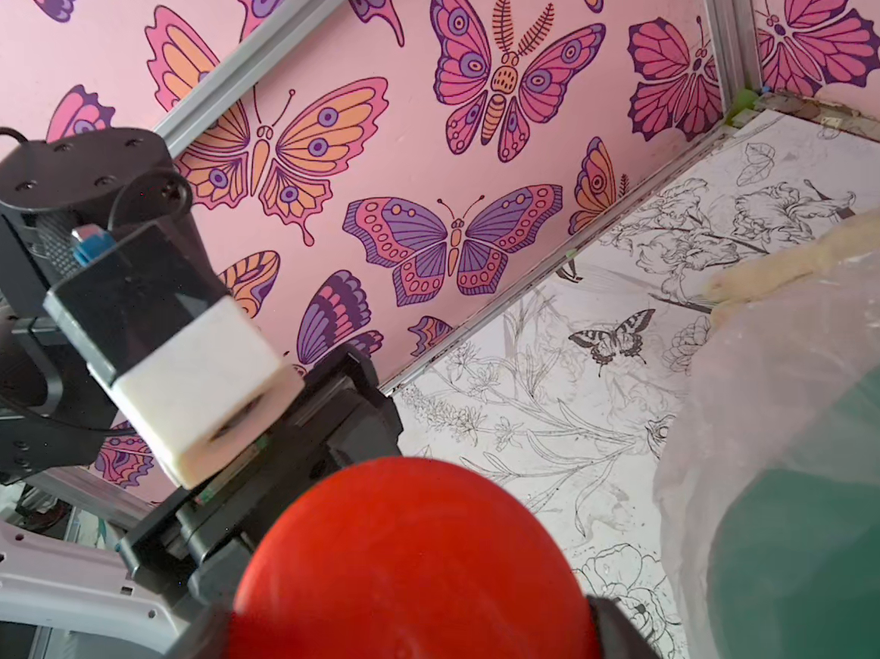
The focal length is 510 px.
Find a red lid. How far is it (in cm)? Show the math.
Position in the image: (416, 651)
Endpoints: (232, 631), (593, 631)
Size in pixels = 593 − 232 = 361 px
Actual size ≈ 5.9 cm
Distance from the camera = focal length × actual size ÷ size in pixels = 510 × 5.9 ÷ 361 = 8.3 cm
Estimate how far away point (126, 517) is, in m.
0.778
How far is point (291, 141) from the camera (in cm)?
56.9
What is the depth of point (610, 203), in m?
0.730
